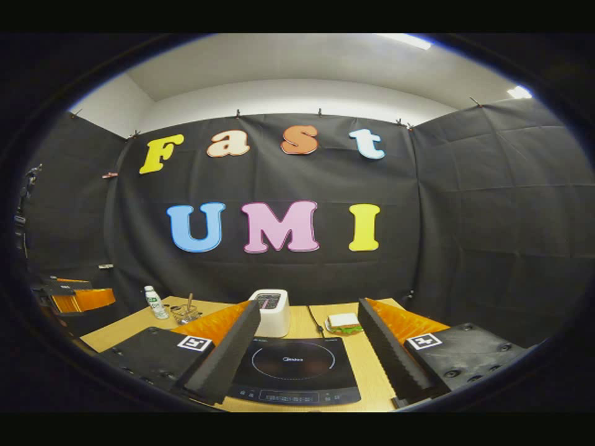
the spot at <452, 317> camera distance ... 527 mm.
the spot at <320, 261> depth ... 802 mm.
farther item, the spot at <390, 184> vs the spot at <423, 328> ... The spot at <390, 184>.
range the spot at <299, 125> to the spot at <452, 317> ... 1333 mm.
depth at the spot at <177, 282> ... 777 mm.
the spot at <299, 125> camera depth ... 821 mm.
